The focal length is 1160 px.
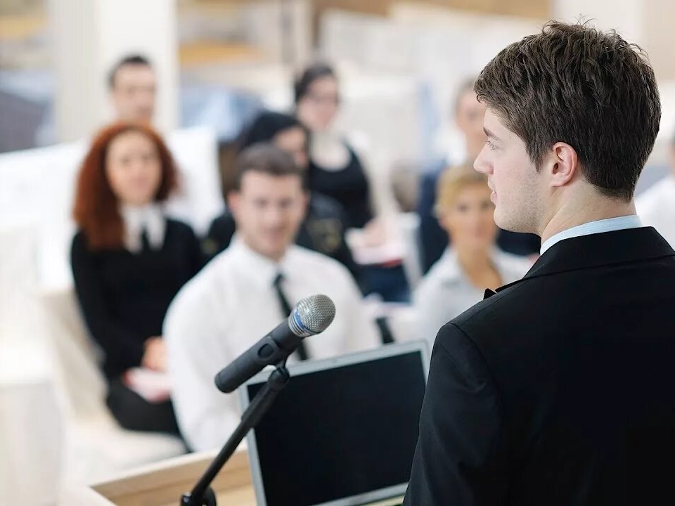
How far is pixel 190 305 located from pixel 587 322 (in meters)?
1.81

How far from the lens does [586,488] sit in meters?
1.06

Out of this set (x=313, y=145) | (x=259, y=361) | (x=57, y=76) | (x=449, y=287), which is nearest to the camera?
(x=259, y=361)

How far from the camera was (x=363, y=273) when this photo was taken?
3862mm

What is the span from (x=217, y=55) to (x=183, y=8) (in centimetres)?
53

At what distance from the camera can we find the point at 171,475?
1.74 m

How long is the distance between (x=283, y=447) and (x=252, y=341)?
1233 mm

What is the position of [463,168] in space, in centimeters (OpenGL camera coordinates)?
(33, 23, -307)

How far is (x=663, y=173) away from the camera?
4278 millimetres

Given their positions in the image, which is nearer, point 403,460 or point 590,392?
point 590,392

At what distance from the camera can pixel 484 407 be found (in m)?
1.01

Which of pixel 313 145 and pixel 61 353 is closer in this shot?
pixel 61 353

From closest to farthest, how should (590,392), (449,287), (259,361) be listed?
(590,392) → (259,361) → (449,287)

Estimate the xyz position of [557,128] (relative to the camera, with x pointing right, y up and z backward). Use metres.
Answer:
(0.20, 0.11, -1.07)

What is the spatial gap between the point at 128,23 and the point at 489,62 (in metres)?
4.57

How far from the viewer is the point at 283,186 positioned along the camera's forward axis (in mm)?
2907

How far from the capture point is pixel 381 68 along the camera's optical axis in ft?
24.7

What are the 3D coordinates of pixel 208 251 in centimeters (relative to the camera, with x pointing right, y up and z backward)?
(-40, 0, -355)

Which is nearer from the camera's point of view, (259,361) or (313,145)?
(259,361)

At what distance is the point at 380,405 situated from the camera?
1.63 meters

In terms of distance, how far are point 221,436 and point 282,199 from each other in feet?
1.99

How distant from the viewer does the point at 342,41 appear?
26.0ft

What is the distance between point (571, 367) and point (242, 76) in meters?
6.62
